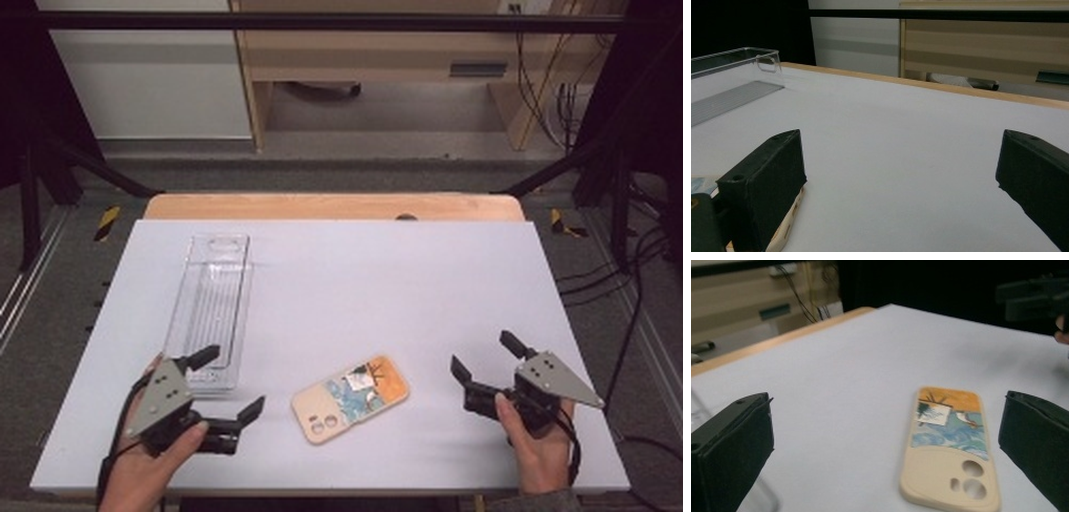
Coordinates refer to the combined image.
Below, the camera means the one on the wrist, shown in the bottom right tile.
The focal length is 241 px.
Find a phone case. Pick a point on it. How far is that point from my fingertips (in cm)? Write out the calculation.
Where the fingertips would meet: pixel (880, 402), depth ≈ 11.4 cm
Phone case: pixel (948, 447), depth ≈ 23.8 cm
Ahead = object depth - fingertip depth = 23.8 - 11.4 = 12.4 cm
Right of the fingertips ≈ 7.8 cm
Down from the fingertips ≈ 5.4 cm
Total distance = √(ahead² + right² + down²) = √(12.4² + 7.8² + 5.4²) = 15.6 cm
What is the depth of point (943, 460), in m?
0.226
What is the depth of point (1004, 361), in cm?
40.2
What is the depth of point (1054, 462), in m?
0.069
